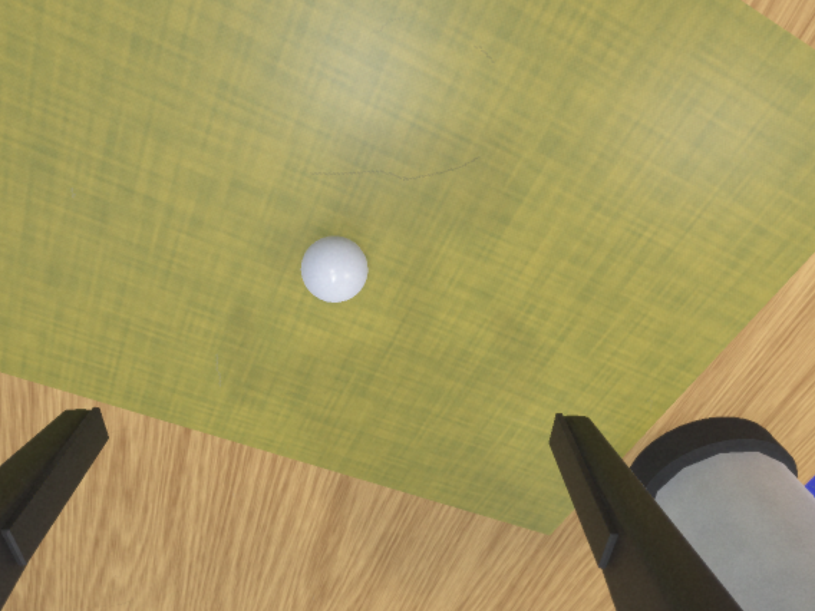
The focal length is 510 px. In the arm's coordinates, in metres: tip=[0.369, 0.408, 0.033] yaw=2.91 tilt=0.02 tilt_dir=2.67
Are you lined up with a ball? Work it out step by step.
Ball: at (335, 268)
Going straight down, the gripper lands at: (347, 251)
Gap right in the picture ≈ -0.004 m
Gap up in the picture ≈ -0.005 m
Picture right, in the arm's axes = (cos(yaw), sin(yaw)) = (cos(2.91), sin(2.91)) = (-0.973, 0.230)
Picture up, in the arm's axes = (-sin(yaw), cos(yaw)) = (-0.230, -0.973)
Move = gap right × picture right + gap up × picture up = -0.004 × (-0.973, 0.230) + (-0.005) × (-0.230, -0.973) = (0.005, 0.004) m
Target = tip + move = (0.369, 0.408) + (0.005, 0.004) = (0.374, 0.412) m
Length of the move = √(0.005² + 0.004²) = 0.006 m
Lined up (within 0.02 m)? 0.006 < 0.02, so yes
